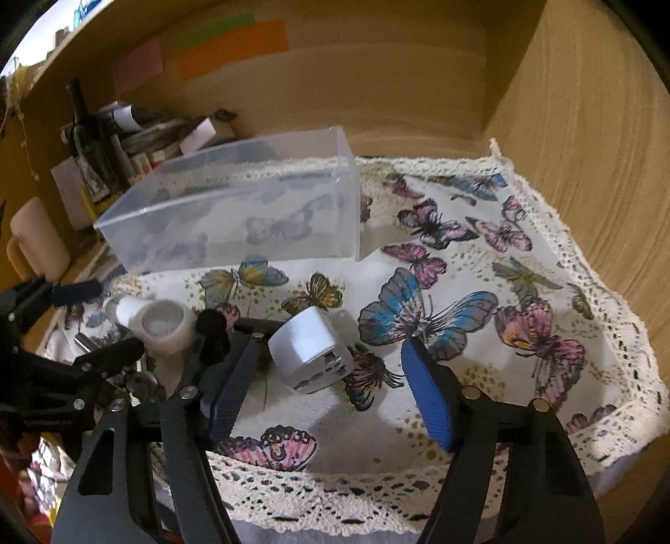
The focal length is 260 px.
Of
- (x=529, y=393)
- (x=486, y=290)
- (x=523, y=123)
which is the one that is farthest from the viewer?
(x=523, y=123)

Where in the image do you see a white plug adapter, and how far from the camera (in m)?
(310, 347), 0.121 m

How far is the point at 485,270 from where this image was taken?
0.168m

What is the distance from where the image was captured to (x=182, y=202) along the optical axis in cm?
17.0

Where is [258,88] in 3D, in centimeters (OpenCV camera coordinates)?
(-11.4, -31.2, 33.0)

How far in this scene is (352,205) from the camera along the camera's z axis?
17.8 cm

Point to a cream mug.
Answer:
(37, 238)

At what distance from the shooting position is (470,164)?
1.017 ft

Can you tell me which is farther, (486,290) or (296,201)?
(296,201)

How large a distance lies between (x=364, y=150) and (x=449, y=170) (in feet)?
0.499

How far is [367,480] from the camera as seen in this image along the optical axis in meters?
0.092

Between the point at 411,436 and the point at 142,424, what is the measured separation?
118mm

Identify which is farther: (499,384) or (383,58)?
(383,58)

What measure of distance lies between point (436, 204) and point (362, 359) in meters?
0.199

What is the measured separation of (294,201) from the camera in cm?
17.6

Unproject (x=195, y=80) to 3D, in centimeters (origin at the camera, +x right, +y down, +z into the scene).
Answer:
(-23.5, -34.9, 31.0)

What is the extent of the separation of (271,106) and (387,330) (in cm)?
39.5

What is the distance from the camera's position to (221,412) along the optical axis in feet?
0.220

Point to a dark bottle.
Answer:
(85, 138)

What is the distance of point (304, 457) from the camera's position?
107 mm
